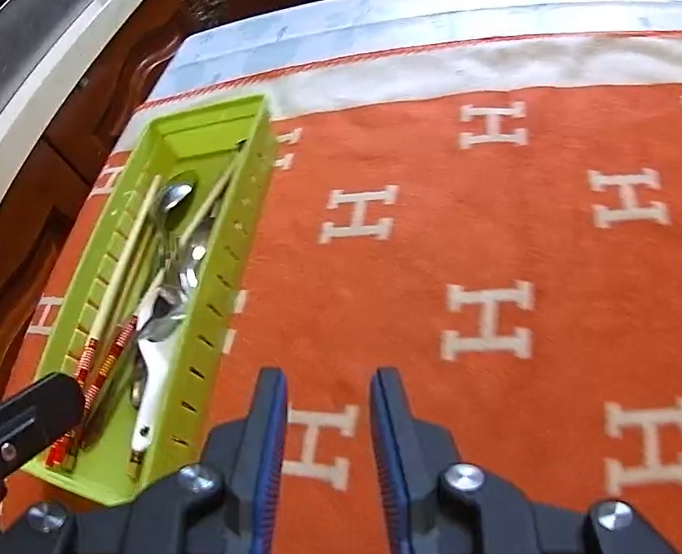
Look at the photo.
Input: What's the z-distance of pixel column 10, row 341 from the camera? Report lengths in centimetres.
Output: The camera is 42.8 cm from pixel column 10, row 341.
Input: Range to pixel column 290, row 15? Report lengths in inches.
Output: About 20.4 in.
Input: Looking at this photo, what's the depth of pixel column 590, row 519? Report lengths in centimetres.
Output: About 7.0 cm.
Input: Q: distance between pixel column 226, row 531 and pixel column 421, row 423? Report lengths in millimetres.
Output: About 51 mm.
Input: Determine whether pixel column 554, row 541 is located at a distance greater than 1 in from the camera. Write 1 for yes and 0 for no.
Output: 1
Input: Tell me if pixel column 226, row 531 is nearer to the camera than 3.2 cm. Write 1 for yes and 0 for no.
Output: 0
